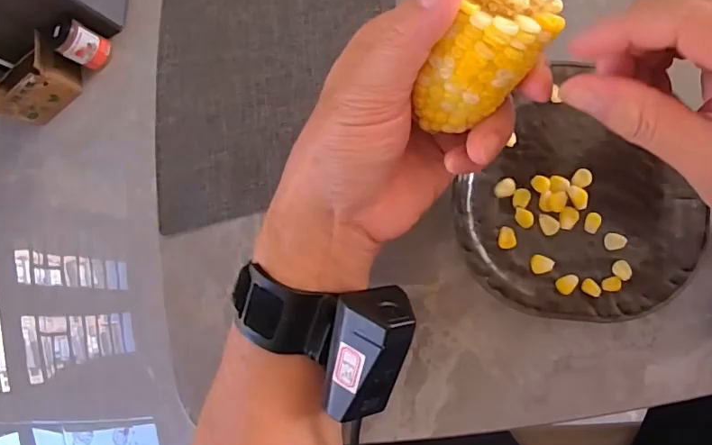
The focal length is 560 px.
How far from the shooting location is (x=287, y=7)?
383 millimetres

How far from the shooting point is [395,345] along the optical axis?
0.811 feet

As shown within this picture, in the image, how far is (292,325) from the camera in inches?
10.57

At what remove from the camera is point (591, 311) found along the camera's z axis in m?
0.283

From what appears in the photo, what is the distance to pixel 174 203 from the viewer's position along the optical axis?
0.396m

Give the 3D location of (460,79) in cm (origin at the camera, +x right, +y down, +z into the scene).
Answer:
(4.1, -5.8, 21.6)

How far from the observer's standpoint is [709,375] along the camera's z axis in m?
0.262

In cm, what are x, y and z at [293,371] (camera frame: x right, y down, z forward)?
(-3.4, 7.6, 28.1)

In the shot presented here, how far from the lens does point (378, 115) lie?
22.1 cm

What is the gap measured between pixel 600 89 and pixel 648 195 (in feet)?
0.432

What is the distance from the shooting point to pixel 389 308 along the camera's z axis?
24.6 centimetres

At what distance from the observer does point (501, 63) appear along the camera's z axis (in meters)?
0.205

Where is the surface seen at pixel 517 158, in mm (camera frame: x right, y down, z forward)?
(94, -38, 315)

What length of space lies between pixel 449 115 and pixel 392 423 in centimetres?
19.5
